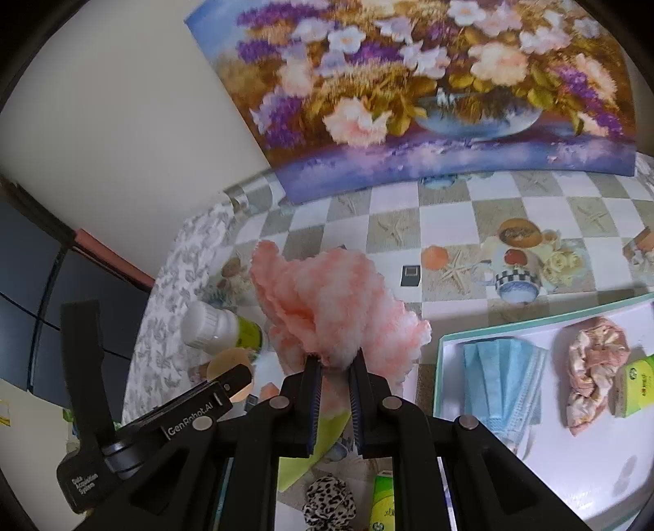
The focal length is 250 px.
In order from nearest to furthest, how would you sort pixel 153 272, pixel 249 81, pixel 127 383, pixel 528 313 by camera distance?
pixel 528 313, pixel 249 81, pixel 127 383, pixel 153 272

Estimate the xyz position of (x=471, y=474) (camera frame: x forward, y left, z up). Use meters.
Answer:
(0.044, -0.036, -0.049)

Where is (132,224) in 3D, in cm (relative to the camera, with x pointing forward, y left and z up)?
(76.9, 81.8, 25.9)

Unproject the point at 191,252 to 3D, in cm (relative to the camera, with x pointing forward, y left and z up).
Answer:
(53.7, 33.8, 8.6)

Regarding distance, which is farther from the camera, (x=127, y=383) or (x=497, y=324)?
(x=127, y=383)

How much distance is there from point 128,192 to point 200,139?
437 mm

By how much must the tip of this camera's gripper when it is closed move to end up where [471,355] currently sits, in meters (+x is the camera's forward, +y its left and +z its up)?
(0.049, -0.114, -0.019)

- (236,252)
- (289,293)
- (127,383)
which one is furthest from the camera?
(127,383)

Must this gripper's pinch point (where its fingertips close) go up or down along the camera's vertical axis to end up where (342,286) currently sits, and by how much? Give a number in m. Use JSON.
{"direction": "up", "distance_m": 0.037}

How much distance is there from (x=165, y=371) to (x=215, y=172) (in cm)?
45.1

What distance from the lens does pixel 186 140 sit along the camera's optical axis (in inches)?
16.35

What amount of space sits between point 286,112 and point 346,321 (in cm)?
30.8

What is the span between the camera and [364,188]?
13.57 inches

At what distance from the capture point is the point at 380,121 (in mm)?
257

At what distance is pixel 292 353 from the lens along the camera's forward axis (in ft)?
0.411

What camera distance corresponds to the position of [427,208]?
27.9cm

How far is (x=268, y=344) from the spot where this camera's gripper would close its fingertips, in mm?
198

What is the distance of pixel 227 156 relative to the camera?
45.3cm

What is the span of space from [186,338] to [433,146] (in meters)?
0.366

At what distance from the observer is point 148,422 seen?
3.25 inches

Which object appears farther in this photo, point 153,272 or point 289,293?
point 153,272

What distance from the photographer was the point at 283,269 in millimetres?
137

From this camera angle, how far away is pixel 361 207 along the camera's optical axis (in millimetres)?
330

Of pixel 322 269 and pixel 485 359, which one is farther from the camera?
pixel 485 359

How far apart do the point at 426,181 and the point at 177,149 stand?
21.10 inches

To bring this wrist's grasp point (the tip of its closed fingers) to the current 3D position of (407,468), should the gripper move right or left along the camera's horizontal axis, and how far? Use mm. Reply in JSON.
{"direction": "right", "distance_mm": 18}

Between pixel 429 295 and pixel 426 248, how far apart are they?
5.5 centimetres
